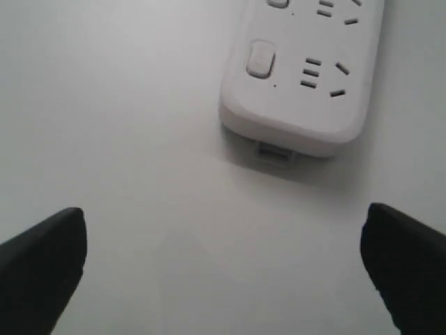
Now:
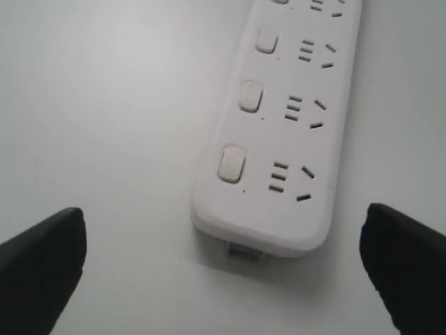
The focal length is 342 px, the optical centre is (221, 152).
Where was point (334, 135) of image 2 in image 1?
[370, 32]
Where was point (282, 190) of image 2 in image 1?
[315, 86]
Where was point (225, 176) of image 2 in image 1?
[254, 71]
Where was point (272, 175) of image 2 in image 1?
[303, 71]
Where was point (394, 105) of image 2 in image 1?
[430, 14]
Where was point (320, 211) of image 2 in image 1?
[355, 106]
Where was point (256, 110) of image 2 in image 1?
[286, 6]
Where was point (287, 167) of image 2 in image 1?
[320, 63]
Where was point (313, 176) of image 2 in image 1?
[347, 73]
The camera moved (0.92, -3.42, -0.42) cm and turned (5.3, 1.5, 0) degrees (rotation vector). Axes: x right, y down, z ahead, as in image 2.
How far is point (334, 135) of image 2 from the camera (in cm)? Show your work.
Same point in image 1: (370, 32)
Lens distortion: small
Corrected for the turn = (370, 32) rotated by (-5.3, -1.5, 0) degrees = (356, 68)
Shift in y = 68 − 135 = -67 px
Pixels from centre = 68 − 152 = -84 px
Depth = (focal length × move down − pixels from centre × move ahead) ÷ shift = (342 × (-3.42) − (-84) × (-0.42)) ÷ (-67) = (-1169.64 − 35.28) ÷ (-67) = -1204.92 ÷ (-67) = 18.0 cm
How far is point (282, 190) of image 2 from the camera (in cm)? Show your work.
Same point in image 1: (315, 86)
Lens distortion: small
Corrected for the turn = (315, 86) rotated by (-5.3, -1.5, 0) degrees = (304, 119)
Shift in y = 119 − 190 = -71 px
Pixels from centre = 119 − 152 = -33 px
Depth = (focal length × move down − pixels from centre × move ahead) ÷ shift = (342 × (-3.42) − (-33) × (-0.42)) ÷ (-71) = (-1169.64 − 13.86) ÷ (-71) = -1183.5 ÷ (-71) = 16.7 cm
